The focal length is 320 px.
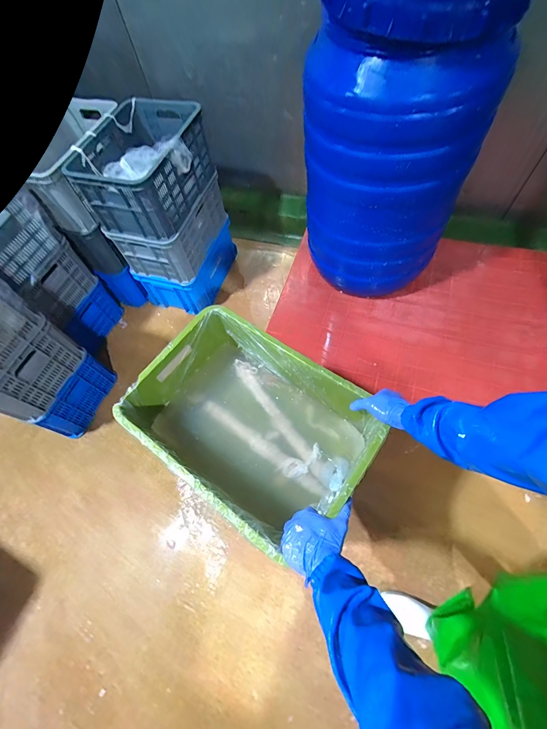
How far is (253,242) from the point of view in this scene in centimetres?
195.1

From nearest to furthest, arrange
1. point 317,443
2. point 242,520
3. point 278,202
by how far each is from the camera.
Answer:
1. point 242,520
2. point 317,443
3. point 278,202

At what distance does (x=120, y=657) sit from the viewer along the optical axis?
1097 mm

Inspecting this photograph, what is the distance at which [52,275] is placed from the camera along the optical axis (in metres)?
1.35

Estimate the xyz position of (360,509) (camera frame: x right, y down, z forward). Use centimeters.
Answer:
(33.3, 55.4, 121.4)

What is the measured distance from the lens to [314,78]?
86.6cm

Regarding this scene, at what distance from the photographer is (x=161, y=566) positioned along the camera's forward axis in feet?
3.96

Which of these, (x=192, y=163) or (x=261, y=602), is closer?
(x=261, y=602)

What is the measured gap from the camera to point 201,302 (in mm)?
1692

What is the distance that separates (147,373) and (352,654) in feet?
2.06

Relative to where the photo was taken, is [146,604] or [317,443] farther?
[146,604]

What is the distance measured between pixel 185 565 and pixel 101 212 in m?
1.42

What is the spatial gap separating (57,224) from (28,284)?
301 millimetres

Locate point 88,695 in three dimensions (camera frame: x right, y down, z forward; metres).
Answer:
(-0.614, 1.100, 1.055)

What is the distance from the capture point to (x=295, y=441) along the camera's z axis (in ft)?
2.72

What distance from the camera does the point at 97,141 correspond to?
4.182ft

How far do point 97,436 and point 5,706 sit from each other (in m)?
0.91

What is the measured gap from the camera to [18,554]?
4.165 feet

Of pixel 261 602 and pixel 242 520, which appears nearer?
pixel 242 520

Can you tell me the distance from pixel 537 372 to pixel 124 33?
232.6 cm

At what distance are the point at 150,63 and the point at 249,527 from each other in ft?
6.79

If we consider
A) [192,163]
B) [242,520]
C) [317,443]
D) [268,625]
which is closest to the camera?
[242,520]

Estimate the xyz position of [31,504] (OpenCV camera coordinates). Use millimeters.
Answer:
(-1033, 598, 1355)
